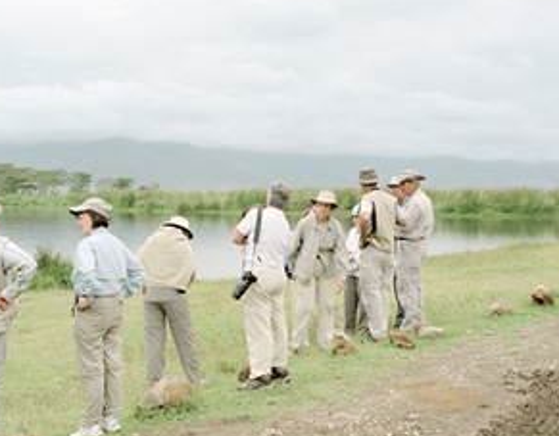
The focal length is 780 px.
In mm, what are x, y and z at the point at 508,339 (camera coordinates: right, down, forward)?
(2887, 1556, 10383)

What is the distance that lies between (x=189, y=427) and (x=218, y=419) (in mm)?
306

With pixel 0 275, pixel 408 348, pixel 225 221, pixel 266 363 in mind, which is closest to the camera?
pixel 0 275

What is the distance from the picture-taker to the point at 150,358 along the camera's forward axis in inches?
331

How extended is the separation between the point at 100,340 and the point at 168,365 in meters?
3.86

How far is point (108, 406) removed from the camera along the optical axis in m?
6.90

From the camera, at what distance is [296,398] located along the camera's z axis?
25.3 ft

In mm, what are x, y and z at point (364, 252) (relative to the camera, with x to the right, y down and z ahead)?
(1111, 472, 10681)

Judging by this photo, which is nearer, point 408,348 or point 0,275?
point 0,275

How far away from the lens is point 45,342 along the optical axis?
43.3ft

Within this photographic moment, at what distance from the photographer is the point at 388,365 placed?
9045 millimetres

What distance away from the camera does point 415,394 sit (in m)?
7.66

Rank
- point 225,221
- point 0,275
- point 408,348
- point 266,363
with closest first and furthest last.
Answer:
point 0,275 < point 266,363 < point 408,348 < point 225,221

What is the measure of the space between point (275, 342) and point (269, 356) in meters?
0.25

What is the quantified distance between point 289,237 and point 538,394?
2838 millimetres

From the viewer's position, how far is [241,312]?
14984 mm

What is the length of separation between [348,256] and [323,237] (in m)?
0.91

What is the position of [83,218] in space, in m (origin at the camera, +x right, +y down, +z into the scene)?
(-1.76, 0.00, 6.84)

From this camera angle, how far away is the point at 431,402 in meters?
7.38

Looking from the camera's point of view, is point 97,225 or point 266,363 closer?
point 97,225

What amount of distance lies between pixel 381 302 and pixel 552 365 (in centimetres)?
243

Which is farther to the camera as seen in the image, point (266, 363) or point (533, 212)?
point (533, 212)

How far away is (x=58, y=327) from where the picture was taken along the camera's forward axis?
14958mm
